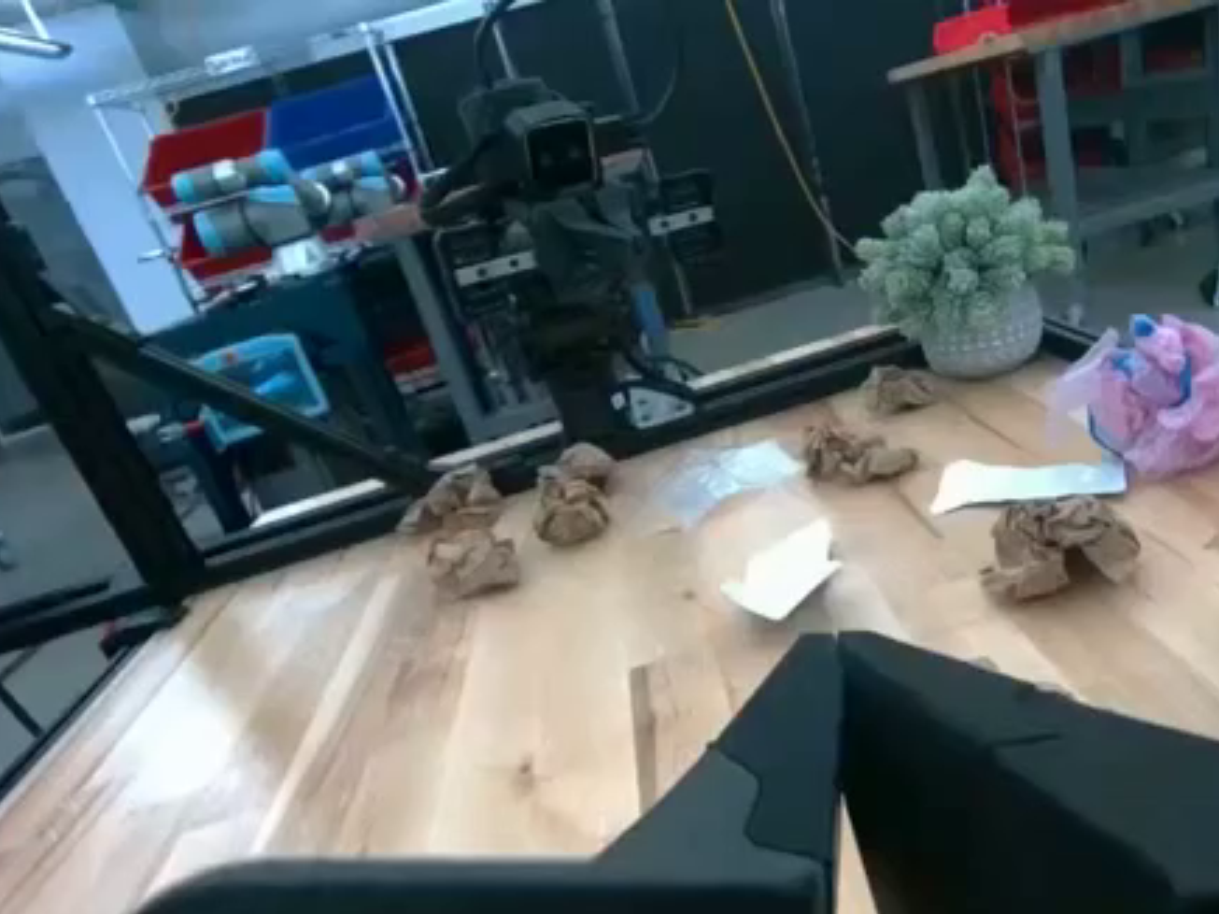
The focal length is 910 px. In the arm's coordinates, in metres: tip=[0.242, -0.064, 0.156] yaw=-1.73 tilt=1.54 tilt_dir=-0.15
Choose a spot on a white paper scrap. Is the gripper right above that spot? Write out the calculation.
White paper scrap: at (788, 570)
Going straight down, the gripper lands: below the image
Error right in the image ≈ -0.032 m
Error up in the image ≈ 0.362 m
Image right, in the arm's axes = (cos(yaw), sin(yaw)) = (cos(-1.73), sin(-1.73)) = (-0.159, -0.987)
Image up, in the arm's axes = (-sin(yaw), cos(yaw)) = (0.987, -0.159)
Move = error right · image right + error up · image up = -0.032 · (-0.159, -0.987) + 0.362 · (0.987, -0.159) = (0.362, -0.026) m
New position = tip + move = (0.242, -0.064) + (0.362, -0.026) = (0.604, -0.090) m
Length of the move = √(0.362² + (-0.026)²) = 0.363 m
Lined up (within 0.02 m)? 0.363 ≥ 0.02, so no
